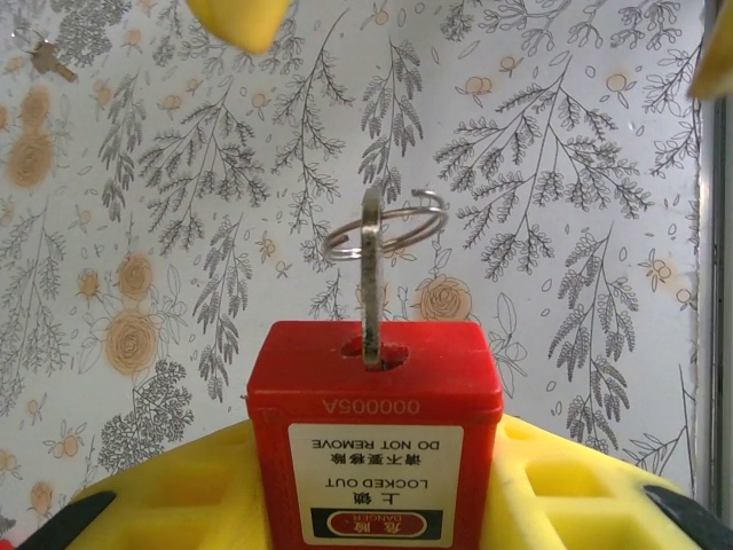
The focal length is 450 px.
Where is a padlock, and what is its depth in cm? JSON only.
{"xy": [375, 415], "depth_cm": 6.5}
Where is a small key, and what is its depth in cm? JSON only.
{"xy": [44, 60], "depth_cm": 34.3}
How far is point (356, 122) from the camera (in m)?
0.258
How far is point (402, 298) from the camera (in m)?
0.235
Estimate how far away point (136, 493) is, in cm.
6.5
